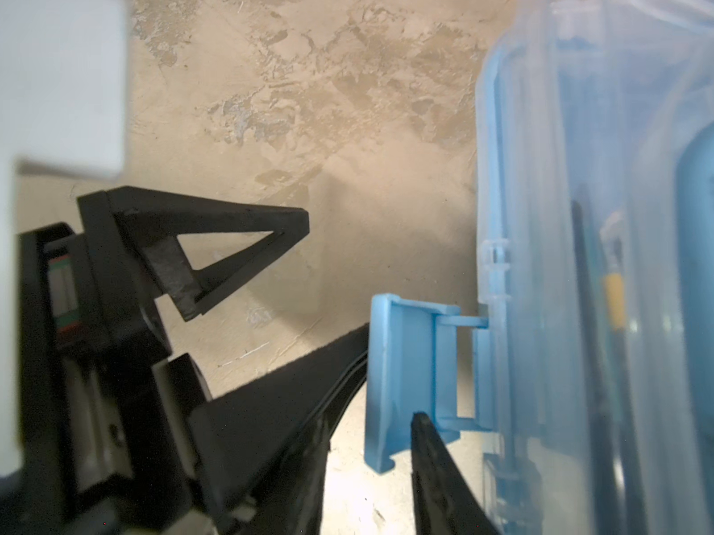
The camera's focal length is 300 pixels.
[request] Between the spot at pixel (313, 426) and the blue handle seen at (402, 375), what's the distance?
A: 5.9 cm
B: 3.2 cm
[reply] B
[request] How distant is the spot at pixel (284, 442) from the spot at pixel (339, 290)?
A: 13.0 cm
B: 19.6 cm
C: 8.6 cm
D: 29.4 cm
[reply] A
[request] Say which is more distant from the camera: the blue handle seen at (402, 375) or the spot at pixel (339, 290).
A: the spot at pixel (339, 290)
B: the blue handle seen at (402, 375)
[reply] A
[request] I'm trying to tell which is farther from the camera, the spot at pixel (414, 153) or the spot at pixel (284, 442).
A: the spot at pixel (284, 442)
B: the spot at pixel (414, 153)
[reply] B
